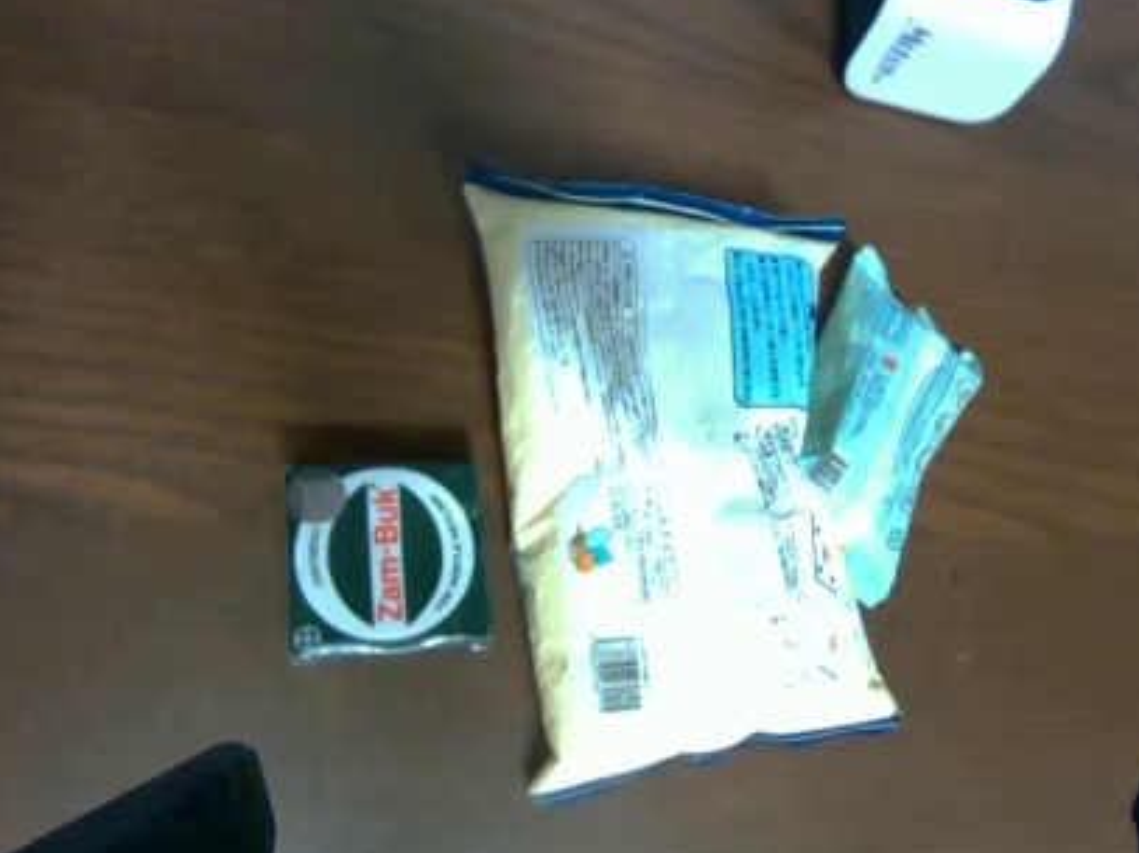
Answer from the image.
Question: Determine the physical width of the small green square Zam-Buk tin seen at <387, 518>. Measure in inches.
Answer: roughly 2.4 inches

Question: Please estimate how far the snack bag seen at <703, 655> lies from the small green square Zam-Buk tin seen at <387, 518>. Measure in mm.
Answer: It's about 113 millimetres.

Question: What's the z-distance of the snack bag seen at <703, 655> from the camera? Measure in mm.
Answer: It's roughly 305 millimetres from the lens.

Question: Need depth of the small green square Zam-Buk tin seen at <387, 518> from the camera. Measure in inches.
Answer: I'd estimate 11.6 inches.

